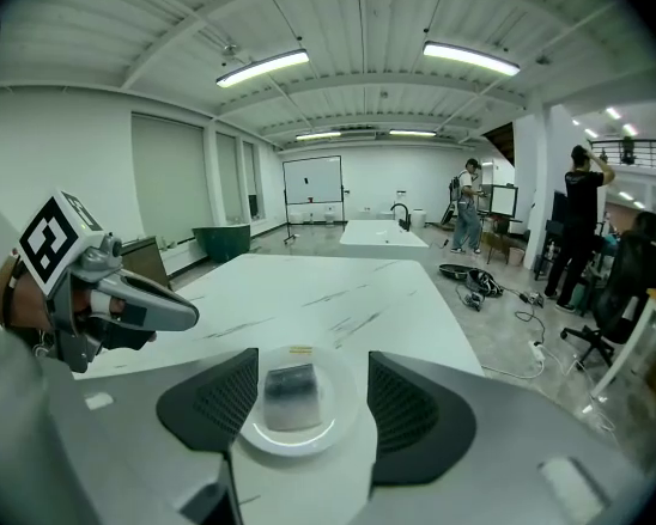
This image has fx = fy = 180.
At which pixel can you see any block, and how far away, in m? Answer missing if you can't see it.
(291, 394), 0.18m

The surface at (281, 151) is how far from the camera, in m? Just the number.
5.12

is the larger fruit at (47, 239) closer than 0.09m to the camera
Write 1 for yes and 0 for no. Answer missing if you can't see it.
missing

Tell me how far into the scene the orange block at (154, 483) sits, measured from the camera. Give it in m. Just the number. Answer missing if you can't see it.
missing

